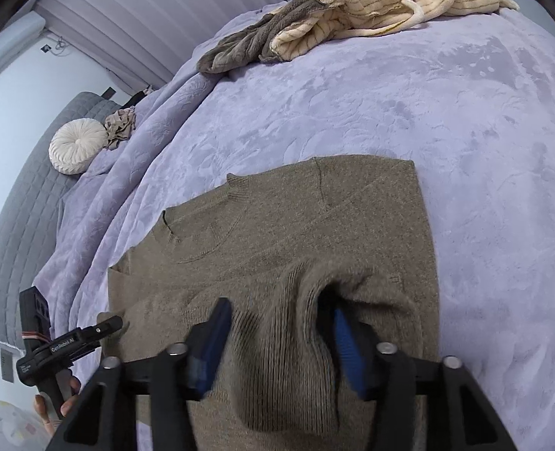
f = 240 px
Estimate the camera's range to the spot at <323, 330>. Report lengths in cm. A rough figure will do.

11 centimeters, roughly.

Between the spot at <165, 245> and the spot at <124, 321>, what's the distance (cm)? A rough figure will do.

Estimated: 12 centimeters.

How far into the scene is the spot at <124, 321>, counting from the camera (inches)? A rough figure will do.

10 inches.

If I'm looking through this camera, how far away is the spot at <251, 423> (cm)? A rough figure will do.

It's about 10 centimeters away.

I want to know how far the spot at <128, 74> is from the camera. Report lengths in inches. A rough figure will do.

Maybe 56 inches.

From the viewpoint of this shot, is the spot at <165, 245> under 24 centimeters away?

No

